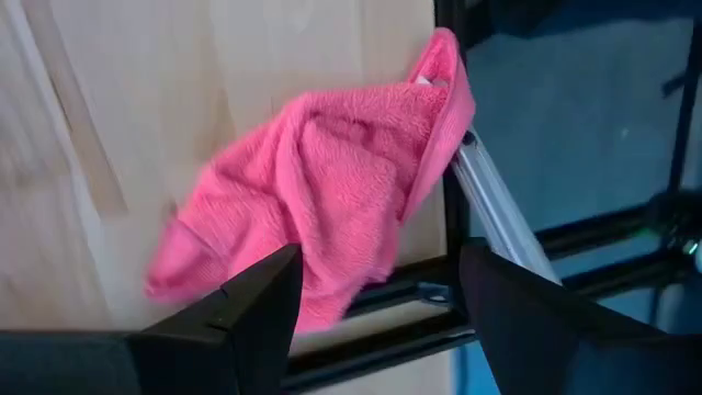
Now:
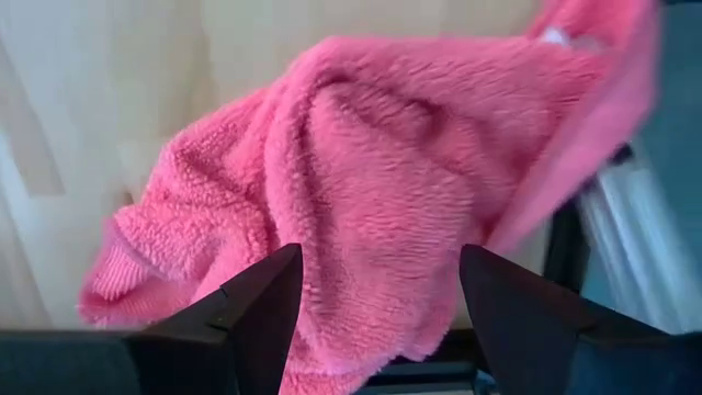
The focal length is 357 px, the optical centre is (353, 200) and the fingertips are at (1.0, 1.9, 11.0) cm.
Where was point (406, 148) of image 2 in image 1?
[357, 148]
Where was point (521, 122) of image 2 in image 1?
[414, 127]
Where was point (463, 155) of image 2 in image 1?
[387, 148]
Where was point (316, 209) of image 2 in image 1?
[312, 189]
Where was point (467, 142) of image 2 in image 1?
[388, 140]
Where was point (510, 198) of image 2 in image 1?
[416, 170]
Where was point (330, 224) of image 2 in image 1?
[321, 197]
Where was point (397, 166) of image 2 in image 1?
[354, 158]
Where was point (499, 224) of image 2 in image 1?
[413, 187]
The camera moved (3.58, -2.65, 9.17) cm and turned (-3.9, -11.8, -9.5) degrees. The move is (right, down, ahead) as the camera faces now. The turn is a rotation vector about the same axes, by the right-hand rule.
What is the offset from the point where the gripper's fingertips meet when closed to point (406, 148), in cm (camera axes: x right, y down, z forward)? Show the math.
Match in image 1: (357, 148)
Lens distortion: small
With the camera's turn undone = (357, 148) rotated by (3.9, 11.8, 9.5) degrees = (443, 129)
Disparity in x = 443 - 406 = 37 px
Pixels from centre = 443 - 353 = 90 px
Depth = (focal length · move right - pixels from centre · move ahead) / disparity = (357 · 3.58 - 90 · 9.17) / 37 = (1278.06 - 825.3) / 37 = 452.76 / 37 = 12.2 cm
Right of the camera = (x - centre x) · depth / focal length = (406 - 353) · 12.2 / 357 = 1.8 cm
Down from the camera = (y - centre y) · depth / focal length = (148 - 200) · 12.2 / 357 = -1.8 cm
Offset = (right, down, depth) - fingertips = (1.8, -1.8, 12.2) - (1.0, 1.9, 11.0) = (0.8, -3.7, 1.2) cm
Between the fingers? no
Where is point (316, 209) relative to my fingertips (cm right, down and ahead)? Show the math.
Match in image 1: (312, 189)
Lens distortion: small
With the camera's turn undone = (312, 189) rotated by (3.9, 11.8, 9.5) degrees = (390, 164)
Disparity in x = 390 - 316 = 74 px
Pixels from centre = 390 - 353 = 37 px
Depth = (focal length · move right - pixels from centre · move ahead) / disparity = (357 · 3.58 - 37 · 9.17) / 74 = (1278.06 - 339.29) / 74 = 938.77 / 74 = 12.7 cm
Right of the camera = (x - centre x) · depth / focal length = (316 - 353) · 12.7 / 357 = -1.3 cm
Down from the camera = (y - centre y) · depth / focal length = (209 - 200) · 12.7 / 357 = 0.3 cm
Offset = (right, down, depth) - fingertips = (-1.3, 0.3, 12.7) - (1.0, 1.9, 11.0) = (-2.3, -1.6, 1.7) cm
Between the fingers? no
